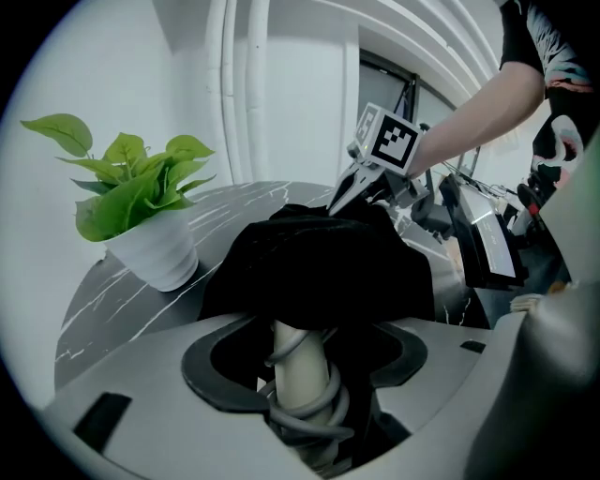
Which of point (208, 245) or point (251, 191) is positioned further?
point (251, 191)

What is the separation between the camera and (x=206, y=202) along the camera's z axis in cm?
35.7

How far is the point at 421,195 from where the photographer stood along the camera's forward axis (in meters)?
0.197

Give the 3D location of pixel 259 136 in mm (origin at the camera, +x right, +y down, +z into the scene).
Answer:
(-202, -474, 554)

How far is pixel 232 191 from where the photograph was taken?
424 mm

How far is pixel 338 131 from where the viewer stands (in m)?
0.804

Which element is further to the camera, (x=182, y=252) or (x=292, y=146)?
(x=292, y=146)

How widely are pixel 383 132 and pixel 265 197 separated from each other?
314mm

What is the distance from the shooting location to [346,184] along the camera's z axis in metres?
0.240

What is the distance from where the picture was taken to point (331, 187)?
0.439 m

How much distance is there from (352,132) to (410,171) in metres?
0.934

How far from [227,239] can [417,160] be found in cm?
32.1

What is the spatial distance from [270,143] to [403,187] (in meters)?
0.680

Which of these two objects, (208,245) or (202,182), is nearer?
(202,182)

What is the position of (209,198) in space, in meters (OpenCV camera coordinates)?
(-0.291, -0.128, 0.386)

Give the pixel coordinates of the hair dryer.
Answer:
(300, 380)

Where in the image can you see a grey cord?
(314, 413)

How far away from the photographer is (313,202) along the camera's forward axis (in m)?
0.344

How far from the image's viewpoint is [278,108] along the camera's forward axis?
61.3 cm
